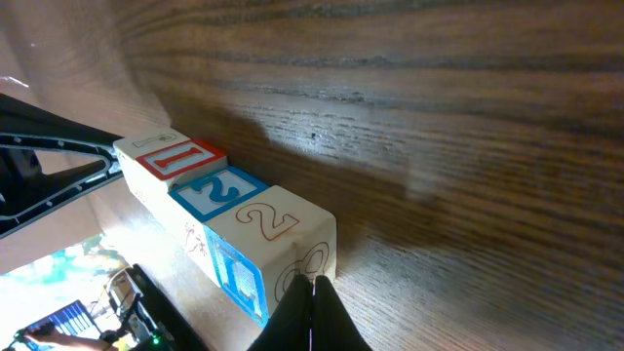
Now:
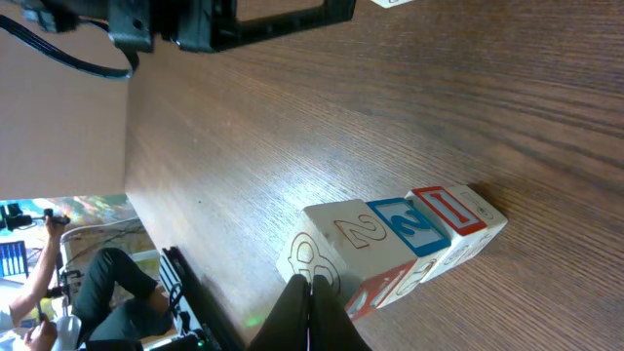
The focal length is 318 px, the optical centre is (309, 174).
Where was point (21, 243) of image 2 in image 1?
[78, 302]
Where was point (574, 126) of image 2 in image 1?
[167, 32]
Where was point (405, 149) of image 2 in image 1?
[140, 111]
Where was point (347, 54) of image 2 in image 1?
[85, 38]
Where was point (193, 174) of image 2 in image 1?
[107, 195]
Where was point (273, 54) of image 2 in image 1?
[70, 62]
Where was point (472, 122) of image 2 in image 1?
[143, 63]
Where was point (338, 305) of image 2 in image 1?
on the gripper
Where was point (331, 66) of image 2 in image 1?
[87, 56]
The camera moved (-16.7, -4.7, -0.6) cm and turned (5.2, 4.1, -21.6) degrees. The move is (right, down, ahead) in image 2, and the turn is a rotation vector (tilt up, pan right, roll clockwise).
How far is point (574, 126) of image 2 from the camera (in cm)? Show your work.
Same point in image 1: (167, 32)
Lens distortion: small
Without the rotation = (167, 32) rotated by (-5.2, -4.1, 21.6) degrees = (203, 16)
Disparity in x = 203 - 574 = -371 px
Pixels from centre = 203 - 309 = -106 px
Depth = (focal length * move right - pixels from centre * move ahead) / disparity = (318 * (-16.7) - (-106) * (-0.6)) / (-371) = (-5310.6 - 63.6) / (-371) = -5374.2 / (-371) = 14.5 cm
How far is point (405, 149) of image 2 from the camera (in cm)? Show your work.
Same point in image 1: (140, 111)
Lens distortion: small
Without the rotation = (140, 111) rotated by (-5.2, -4.1, 21.6) degrees = (145, 76)
Disparity in x = 145 - 405 = -260 px
Pixels from centre = 145 - 309 = -164 px
Depth = (focal length * move right - pixels from centre * move ahead) / disparity = (318 * (-16.7) - (-164) * (-0.6)) / (-260) = (-5310.6 - 98.4) / (-260) = -5409 / (-260) = 20.8 cm
